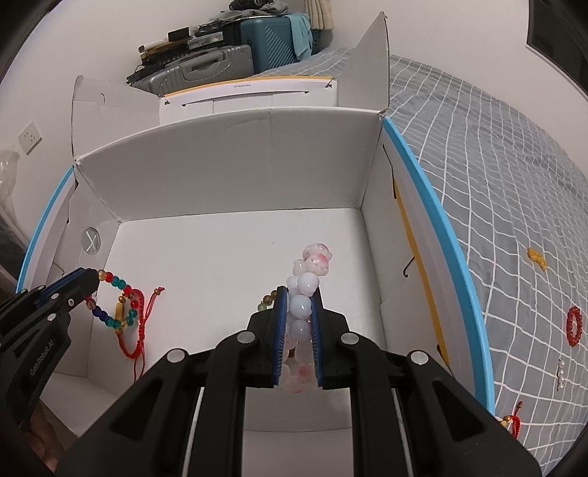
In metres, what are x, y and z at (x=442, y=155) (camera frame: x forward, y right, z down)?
(0.355, 0.275, -0.162)

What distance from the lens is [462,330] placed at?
0.076 m

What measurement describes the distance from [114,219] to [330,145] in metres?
0.293

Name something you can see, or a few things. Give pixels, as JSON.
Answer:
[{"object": "pink bead bracelet", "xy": [309, 279]}]

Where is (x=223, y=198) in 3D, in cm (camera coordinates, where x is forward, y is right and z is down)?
(23.1, -8.3, -4.4)

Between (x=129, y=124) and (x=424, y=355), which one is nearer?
(x=424, y=355)

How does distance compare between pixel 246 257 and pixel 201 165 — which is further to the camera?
pixel 246 257

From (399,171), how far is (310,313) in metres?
0.109

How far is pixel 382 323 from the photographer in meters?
0.182

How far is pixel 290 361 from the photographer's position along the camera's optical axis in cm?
10.9

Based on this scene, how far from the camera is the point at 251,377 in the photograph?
0.062m

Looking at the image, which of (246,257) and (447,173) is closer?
(246,257)

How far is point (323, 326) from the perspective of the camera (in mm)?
86

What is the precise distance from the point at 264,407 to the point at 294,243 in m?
0.158

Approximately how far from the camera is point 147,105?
28.6 centimetres

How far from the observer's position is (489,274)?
20.3 centimetres

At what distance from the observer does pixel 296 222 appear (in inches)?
9.54

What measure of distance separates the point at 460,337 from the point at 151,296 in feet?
0.836
